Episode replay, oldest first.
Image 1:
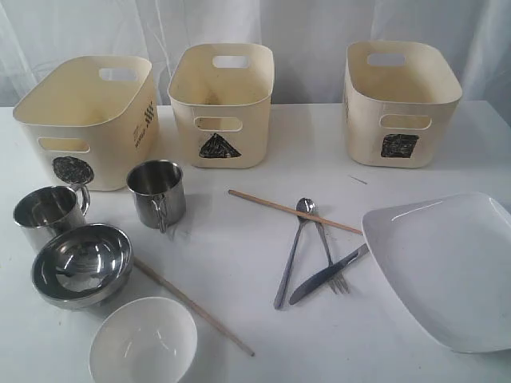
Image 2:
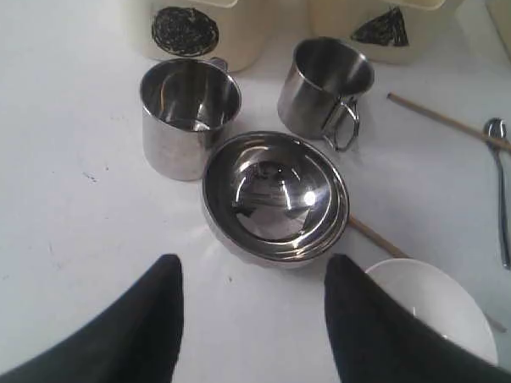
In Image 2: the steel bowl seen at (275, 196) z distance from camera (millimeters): 348
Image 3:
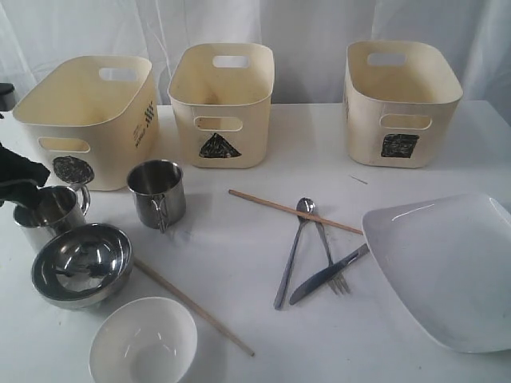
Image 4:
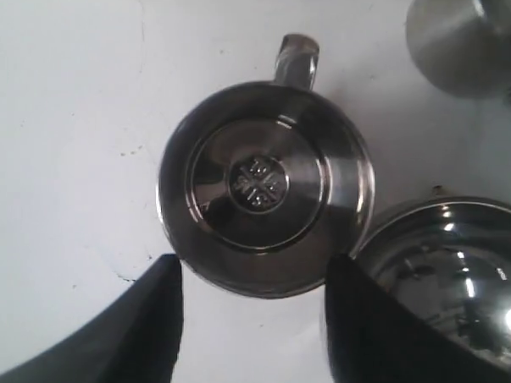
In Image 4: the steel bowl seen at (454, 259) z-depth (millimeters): 202
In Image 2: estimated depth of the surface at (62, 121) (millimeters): 382
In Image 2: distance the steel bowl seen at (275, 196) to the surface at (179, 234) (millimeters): 87
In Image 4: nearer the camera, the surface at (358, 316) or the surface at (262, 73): surface at (358, 316)
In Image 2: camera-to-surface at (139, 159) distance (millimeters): 379
